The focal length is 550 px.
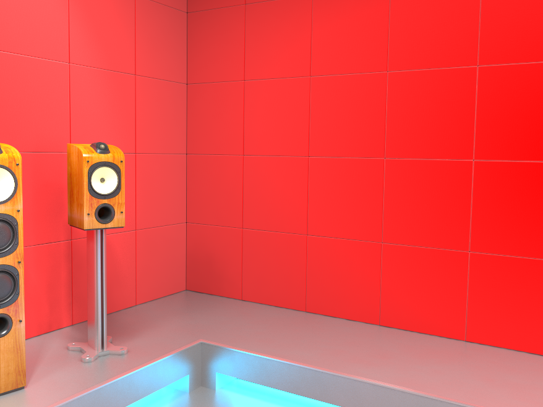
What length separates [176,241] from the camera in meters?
3.94

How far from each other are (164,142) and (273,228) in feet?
3.14

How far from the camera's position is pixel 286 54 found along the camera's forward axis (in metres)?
3.48

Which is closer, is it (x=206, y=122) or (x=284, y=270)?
(x=284, y=270)

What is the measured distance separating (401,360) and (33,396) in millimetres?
1679

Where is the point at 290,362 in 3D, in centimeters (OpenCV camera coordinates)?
(9, 78, 268)

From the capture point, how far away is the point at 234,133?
3736 millimetres

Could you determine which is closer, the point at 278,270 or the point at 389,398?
the point at 389,398

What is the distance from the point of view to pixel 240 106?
3.69 m

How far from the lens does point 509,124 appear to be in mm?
2819

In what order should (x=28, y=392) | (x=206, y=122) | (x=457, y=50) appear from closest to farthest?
(x=28, y=392) < (x=457, y=50) < (x=206, y=122)

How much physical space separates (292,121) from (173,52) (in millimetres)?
1011

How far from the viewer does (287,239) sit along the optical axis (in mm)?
3573

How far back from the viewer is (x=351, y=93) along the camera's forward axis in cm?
327

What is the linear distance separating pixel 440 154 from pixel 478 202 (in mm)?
331

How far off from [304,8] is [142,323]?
2.16 metres

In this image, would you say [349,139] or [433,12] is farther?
[349,139]

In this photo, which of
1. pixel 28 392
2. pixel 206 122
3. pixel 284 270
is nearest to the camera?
pixel 28 392

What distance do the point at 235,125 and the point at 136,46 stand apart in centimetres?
81

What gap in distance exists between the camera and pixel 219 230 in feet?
12.7

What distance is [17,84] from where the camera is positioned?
9.27 ft

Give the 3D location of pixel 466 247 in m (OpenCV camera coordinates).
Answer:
(1.06, 0.24, 2.98)

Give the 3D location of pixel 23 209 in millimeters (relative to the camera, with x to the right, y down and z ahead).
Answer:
(-1299, 32, 2903)
